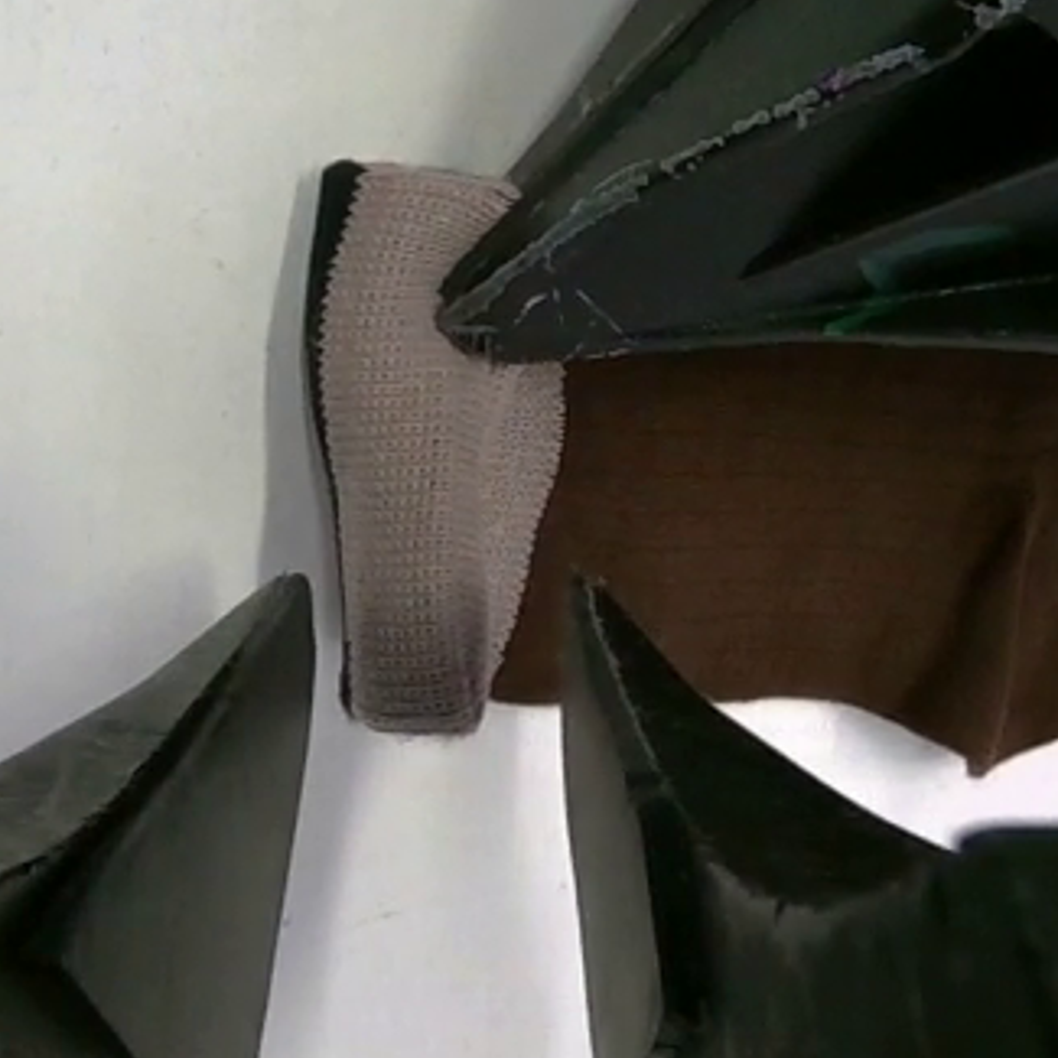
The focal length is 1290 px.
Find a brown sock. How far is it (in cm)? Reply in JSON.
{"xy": [909, 538], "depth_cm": 21.4}
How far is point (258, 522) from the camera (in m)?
0.17
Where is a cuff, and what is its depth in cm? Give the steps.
Location: (428, 444)
Edge pixels: (436, 170), (436, 734)
Span in the image = 734 - 170 = 564 px
Real span ≈ 7.0 cm
Depth = focal length * real span / span in the image = 1290 * 7.0 / 564 = 16.0 cm
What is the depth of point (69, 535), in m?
0.16
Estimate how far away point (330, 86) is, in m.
0.16
